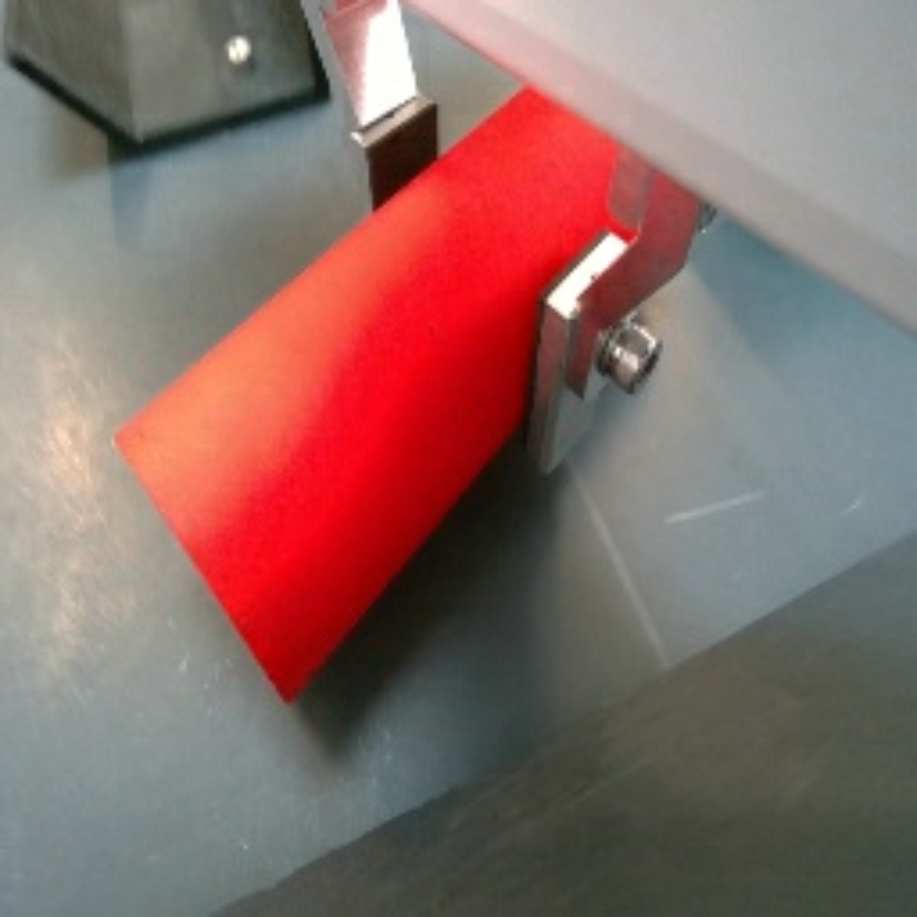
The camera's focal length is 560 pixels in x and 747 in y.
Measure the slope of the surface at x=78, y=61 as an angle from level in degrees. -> 49
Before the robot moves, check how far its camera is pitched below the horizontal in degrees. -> 55
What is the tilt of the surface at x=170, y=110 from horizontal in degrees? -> 1
